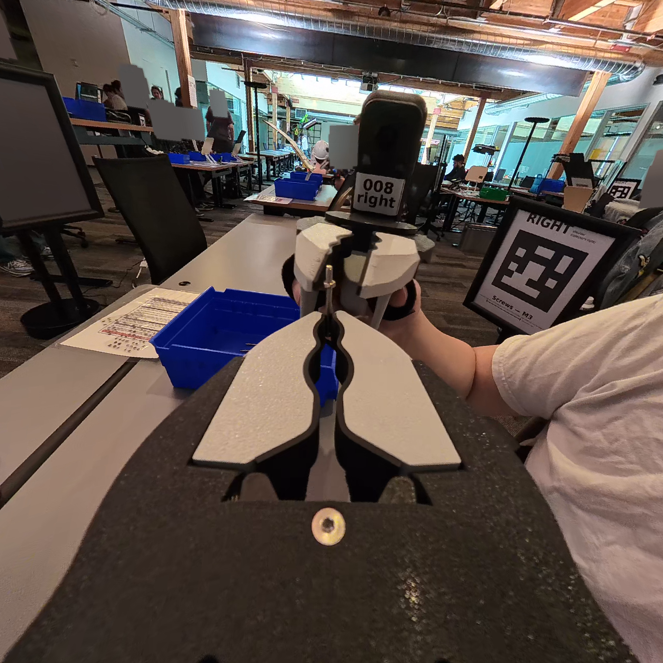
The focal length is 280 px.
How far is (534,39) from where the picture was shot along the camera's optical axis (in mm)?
4227

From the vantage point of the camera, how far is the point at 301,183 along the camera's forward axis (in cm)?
183.7

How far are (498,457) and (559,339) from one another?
367 millimetres

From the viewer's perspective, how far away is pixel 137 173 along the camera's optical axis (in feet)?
3.498

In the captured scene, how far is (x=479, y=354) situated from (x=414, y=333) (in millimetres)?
169

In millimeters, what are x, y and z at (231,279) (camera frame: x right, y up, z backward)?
(-334, 173, -925)

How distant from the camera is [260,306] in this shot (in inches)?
23.71

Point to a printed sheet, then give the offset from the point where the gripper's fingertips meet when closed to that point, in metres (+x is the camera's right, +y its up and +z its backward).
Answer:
[118,323], offset (-0.473, 0.011, -0.475)

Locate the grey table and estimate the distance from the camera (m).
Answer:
(71, 412), 0.417 m

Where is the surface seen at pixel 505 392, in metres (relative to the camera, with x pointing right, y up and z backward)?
(0.243, -0.085, -0.387)

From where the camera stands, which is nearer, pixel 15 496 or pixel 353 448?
pixel 353 448

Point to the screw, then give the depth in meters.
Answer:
(329, 276), 0.127 meters

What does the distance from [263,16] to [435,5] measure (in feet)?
8.431

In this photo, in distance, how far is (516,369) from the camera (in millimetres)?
375

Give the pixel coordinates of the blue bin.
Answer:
(201, 344)

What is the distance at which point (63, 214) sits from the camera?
71.7 cm

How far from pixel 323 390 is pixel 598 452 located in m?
0.324

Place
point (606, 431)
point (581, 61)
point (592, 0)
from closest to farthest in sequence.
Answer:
point (606, 431), point (592, 0), point (581, 61)

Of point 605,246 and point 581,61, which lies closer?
point 605,246

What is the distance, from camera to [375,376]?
0.292ft

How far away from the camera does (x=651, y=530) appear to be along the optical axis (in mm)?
222
